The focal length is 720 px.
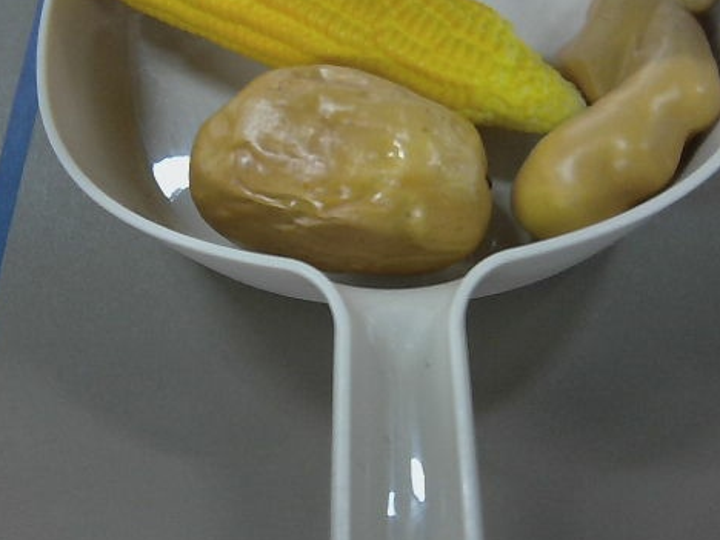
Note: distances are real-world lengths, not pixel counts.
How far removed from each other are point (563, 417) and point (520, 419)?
0.045ft

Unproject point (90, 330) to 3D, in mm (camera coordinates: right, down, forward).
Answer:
(-91, 20, 241)

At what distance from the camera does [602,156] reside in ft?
0.65

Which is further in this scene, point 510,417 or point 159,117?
point 159,117

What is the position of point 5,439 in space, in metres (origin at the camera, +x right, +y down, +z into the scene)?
(-0.115, 0.055, 0.230)

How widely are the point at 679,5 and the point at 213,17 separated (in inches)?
5.56

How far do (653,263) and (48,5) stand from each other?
0.21m

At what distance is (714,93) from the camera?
0.20m

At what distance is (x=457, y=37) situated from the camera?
0.697 ft

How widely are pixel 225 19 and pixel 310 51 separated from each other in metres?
0.03

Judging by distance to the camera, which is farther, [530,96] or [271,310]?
[271,310]

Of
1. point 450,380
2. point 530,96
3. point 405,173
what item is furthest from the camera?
point 530,96

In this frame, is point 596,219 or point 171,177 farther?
point 171,177

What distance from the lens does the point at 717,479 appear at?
0.22m

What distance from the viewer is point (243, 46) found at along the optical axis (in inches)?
8.89

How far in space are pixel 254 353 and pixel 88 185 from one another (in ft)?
0.25

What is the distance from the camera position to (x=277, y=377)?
0.23 m

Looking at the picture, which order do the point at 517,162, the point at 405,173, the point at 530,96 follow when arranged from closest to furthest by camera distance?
the point at 405,173 → the point at 530,96 → the point at 517,162

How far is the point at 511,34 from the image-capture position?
0.22 m

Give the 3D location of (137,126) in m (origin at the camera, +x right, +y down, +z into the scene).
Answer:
(-0.077, -0.050, 0.248)

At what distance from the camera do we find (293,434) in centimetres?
22.7

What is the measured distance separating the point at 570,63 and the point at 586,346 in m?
0.09

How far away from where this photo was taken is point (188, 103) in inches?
9.95
